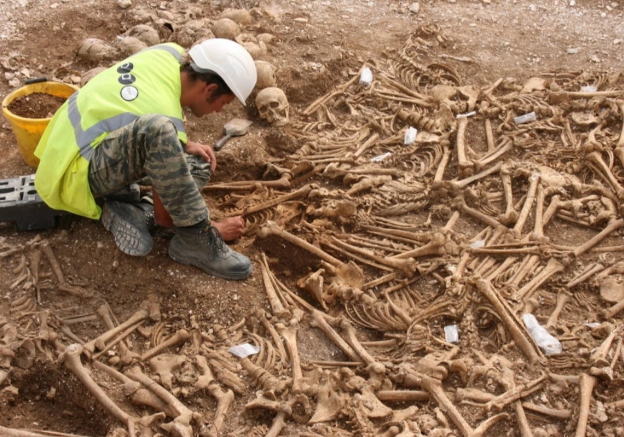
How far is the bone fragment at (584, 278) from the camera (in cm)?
410.5
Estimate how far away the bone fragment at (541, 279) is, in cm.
406.2
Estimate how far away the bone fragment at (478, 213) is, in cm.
463.3
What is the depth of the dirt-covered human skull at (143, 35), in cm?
634.8
